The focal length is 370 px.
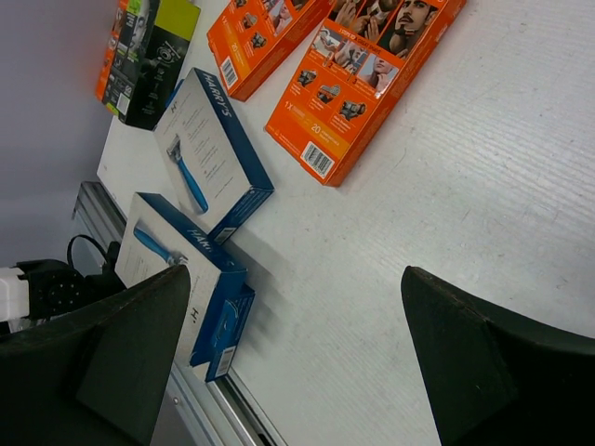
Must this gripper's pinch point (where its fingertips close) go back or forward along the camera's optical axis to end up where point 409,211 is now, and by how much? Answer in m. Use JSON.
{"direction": "forward", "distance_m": 0.140}

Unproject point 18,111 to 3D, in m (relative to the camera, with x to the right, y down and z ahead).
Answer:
(-0.458, -0.181, 0.597)

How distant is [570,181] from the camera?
22.3 cm

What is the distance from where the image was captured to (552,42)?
0.761ft

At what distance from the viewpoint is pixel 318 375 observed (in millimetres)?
339

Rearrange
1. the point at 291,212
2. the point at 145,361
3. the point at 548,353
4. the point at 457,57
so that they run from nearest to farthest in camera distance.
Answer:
the point at 548,353 → the point at 145,361 → the point at 457,57 → the point at 291,212

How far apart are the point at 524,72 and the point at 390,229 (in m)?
0.142

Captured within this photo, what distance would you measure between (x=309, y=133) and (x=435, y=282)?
9.14 inches

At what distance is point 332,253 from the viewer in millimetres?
335

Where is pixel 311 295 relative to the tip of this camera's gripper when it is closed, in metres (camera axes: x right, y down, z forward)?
(0.018, 0.052, 0.199)

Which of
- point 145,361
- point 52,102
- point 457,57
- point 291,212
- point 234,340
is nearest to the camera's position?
point 145,361

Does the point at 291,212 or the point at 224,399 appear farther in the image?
the point at 224,399

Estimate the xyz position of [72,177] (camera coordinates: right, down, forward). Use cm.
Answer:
(-43.9, -8.6, 71.2)

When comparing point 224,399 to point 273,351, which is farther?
point 224,399

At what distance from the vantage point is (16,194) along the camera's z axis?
0.662 m

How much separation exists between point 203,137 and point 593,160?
0.350 meters

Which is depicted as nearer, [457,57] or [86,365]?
[86,365]

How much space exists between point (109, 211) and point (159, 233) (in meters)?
0.328

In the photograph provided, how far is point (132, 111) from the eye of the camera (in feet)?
1.646

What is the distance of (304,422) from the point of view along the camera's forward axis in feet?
1.139

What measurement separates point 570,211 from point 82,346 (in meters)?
0.261

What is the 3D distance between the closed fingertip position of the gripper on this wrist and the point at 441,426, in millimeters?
75

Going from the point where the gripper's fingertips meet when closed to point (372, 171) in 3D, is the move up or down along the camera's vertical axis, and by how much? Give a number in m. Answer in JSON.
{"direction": "up", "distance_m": 0.062}

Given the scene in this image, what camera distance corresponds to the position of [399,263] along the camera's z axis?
29.3cm

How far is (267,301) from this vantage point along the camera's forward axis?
15.20 inches

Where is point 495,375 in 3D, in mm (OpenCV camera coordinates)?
(43, 33, 77)

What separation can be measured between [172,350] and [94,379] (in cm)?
5.0
